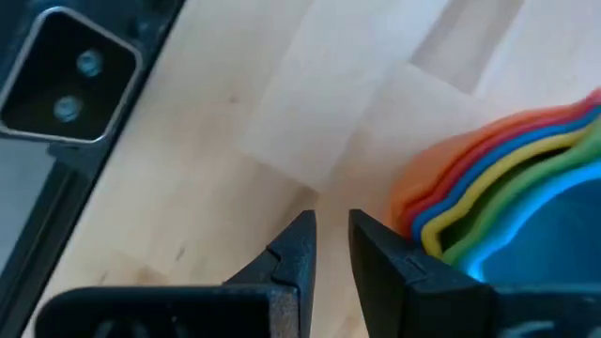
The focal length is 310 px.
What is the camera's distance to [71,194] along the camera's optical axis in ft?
0.469

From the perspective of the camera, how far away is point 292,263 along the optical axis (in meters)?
0.066

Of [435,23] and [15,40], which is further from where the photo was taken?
[435,23]

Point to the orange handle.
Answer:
[402, 208]

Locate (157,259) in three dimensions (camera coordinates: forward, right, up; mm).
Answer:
(142, -70, -42)

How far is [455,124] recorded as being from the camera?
134 millimetres

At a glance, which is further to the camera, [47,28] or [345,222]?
[345,222]

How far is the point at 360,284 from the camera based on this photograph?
9.1 cm

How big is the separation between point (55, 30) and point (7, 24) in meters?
0.010

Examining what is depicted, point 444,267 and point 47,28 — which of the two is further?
point 47,28

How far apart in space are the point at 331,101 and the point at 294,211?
0.052 m

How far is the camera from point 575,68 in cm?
13.1

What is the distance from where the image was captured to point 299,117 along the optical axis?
0.137 m

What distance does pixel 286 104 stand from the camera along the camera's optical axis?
137mm

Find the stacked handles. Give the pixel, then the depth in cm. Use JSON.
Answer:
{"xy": [488, 178], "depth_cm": 8.1}

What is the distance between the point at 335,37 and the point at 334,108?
32 mm

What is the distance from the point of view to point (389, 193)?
0.137 m

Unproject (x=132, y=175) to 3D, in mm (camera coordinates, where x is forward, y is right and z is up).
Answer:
(141, -81, -2)

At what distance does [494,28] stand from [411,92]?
0.148 ft
